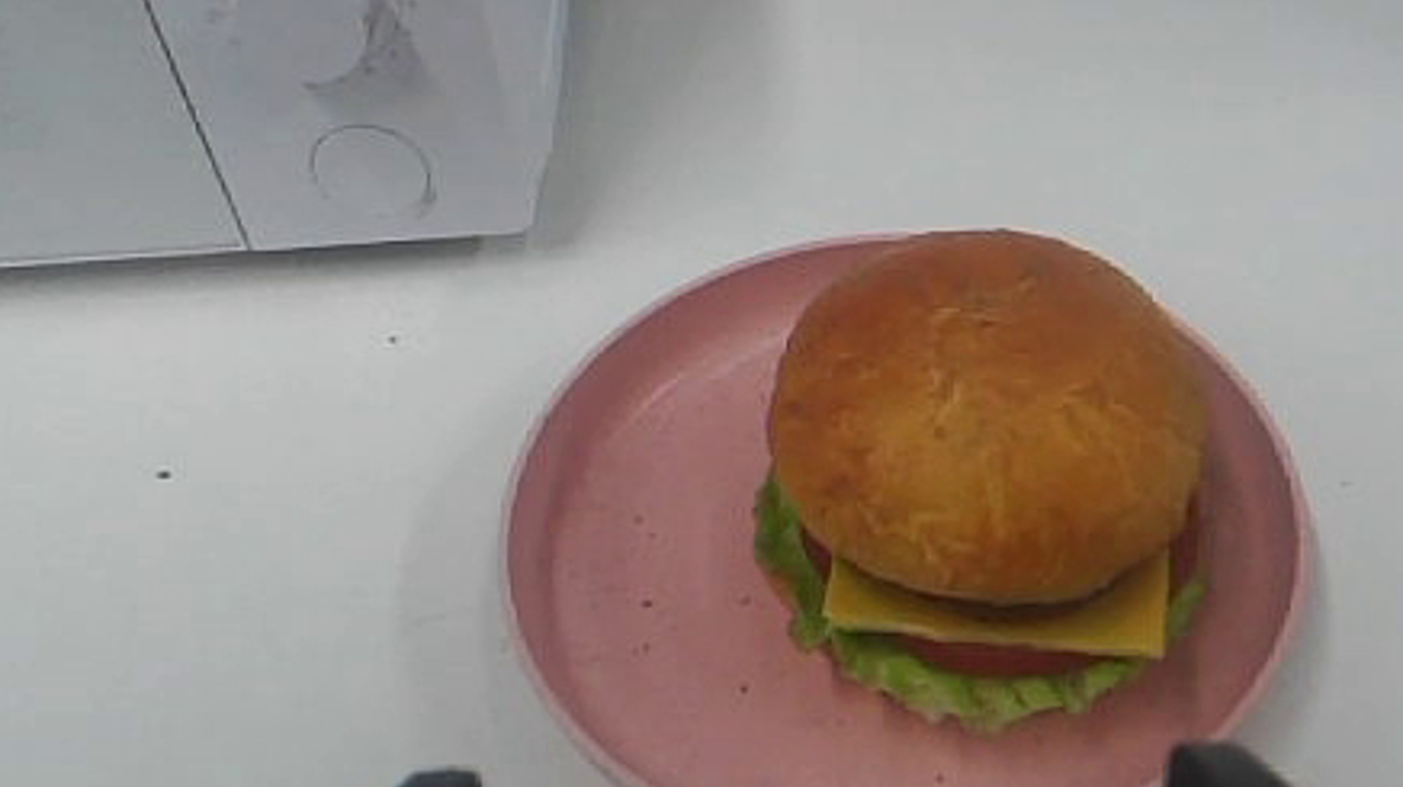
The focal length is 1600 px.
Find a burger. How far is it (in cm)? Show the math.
Location: (987, 403)
Edges: (975, 727), (985, 232)
Apparent span = √((985 − 975)² + (727 − 232)²) = 495 px
Real span ≈ 11.4 cm
Distance from the camera = focal length × real span ÷ apparent span = 1600 × 11.4 ÷ 495 = 36.8 cm
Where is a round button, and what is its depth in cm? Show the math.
Location: (367, 168)
Edges: (313, 170), (428, 170)
Apparent span = 428 − 313 = 115 px
Real span ≈ 3.5 cm
Distance from the camera = focal length × real span ÷ apparent span = 1600 × 3.5 ÷ 115 = 48.7 cm
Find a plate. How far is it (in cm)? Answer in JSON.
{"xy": [659, 653], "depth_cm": 41.7}
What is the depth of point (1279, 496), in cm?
41.5
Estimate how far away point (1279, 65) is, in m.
0.584
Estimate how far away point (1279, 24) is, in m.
0.600
